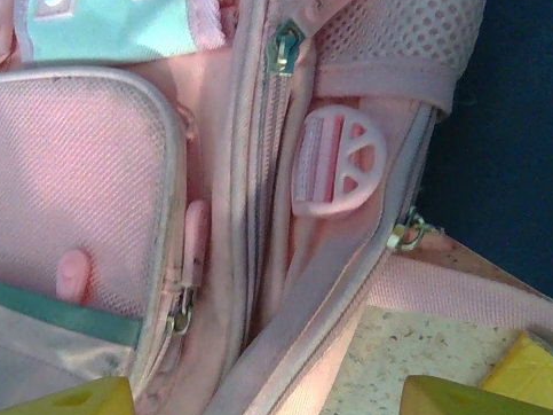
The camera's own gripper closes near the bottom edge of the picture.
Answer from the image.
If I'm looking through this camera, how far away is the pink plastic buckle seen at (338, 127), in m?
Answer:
about 0.124 m
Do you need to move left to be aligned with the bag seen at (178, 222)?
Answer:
yes
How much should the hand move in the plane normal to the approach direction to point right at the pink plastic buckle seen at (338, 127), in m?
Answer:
0.020 m to the right; 0.043 m up
